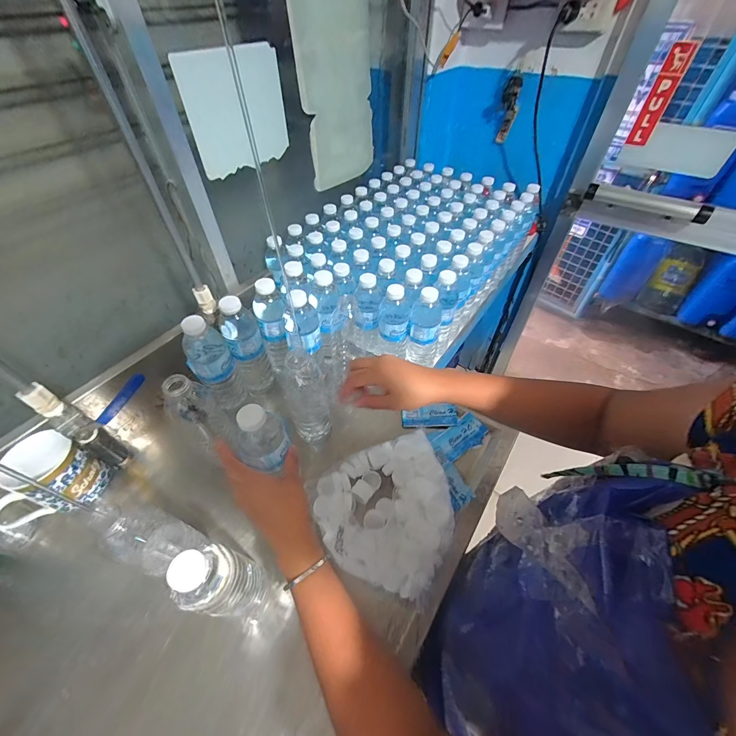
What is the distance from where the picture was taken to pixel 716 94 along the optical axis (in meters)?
1.387

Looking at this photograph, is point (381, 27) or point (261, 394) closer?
point (261, 394)

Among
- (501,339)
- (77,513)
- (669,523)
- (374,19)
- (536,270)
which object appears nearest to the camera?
(669,523)

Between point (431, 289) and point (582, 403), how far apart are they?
303mm

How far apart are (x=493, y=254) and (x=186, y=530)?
804mm

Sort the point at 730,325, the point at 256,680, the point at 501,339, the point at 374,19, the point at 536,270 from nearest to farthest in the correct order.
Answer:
the point at 256,680 < the point at 374,19 < the point at 536,270 < the point at 501,339 < the point at 730,325

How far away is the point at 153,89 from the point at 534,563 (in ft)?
2.404

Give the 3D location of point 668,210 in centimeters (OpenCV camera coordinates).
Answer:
(83.1, -43.5, 90.7)

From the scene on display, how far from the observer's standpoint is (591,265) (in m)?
2.101

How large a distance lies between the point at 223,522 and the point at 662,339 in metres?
2.692

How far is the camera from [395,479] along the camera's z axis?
1.695 ft

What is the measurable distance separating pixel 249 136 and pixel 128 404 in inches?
21.90

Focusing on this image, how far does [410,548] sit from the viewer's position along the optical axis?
0.443 metres

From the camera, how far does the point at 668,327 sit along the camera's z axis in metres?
2.096

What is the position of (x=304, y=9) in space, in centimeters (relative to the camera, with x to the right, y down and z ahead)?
(-11.8, -66.0, 60.4)

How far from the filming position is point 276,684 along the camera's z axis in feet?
1.256

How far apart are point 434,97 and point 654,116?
2.065 feet

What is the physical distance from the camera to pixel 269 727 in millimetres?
362

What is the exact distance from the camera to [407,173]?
3.367 feet

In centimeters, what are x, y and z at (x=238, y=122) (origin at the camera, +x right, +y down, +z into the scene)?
(-23.6, -44.7, 59.6)

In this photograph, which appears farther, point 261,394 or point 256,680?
point 261,394

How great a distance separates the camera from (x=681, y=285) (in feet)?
6.679

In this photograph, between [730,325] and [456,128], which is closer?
[456,128]
